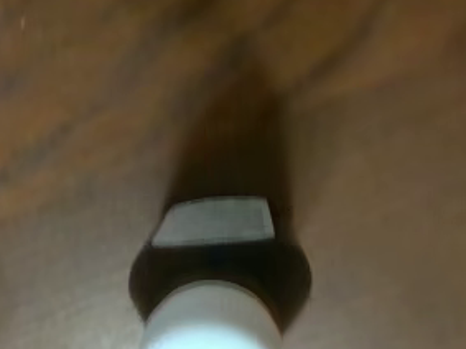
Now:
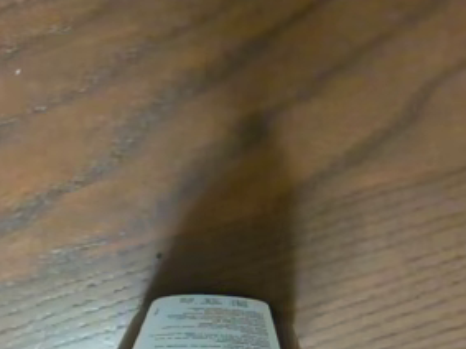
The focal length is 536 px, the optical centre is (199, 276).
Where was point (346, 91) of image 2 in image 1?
[307, 13]
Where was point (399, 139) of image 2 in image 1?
[356, 51]
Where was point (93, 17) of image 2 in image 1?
out of view
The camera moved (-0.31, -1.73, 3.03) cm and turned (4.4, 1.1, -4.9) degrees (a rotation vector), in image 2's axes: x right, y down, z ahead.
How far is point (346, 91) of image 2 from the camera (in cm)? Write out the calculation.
Match in image 1: (307, 13)
Lens distortion: small
Without the rotation = (307, 13) rotated by (-4.4, -1.1, 4.9) degrees = (312, 72)
Parallax in x = 312 - 346 = -34 px
Pixels from centre = 312 - 199 = 113 px
Depth = (focal length * move right - pixels from centre * move ahead) / parallax = (536 * (-0.31) - 113 * 3.03) / (-34) = (-166.16 - 342.39) / (-34) = -508.55 / (-34) = 15.0 cm
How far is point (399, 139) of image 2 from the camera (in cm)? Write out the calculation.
Match in image 1: (356, 51)
Lens distortion: small
Without the rotation = (356, 51) rotated by (-4.4, -1.1, 4.9) degrees = (357, 112)
Parallax in x = 357 - 399 = -42 px
Pixels from centre = 357 - 199 = 158 px
Depth = (focal length * move right - pixels from centre * move ahead) / parallax = (536 * (-0.31) - 158 * 3.03) / (-42) = (-166.16 - 478.74) / (-42) = -644.9 / (-42) = 15.4 cm
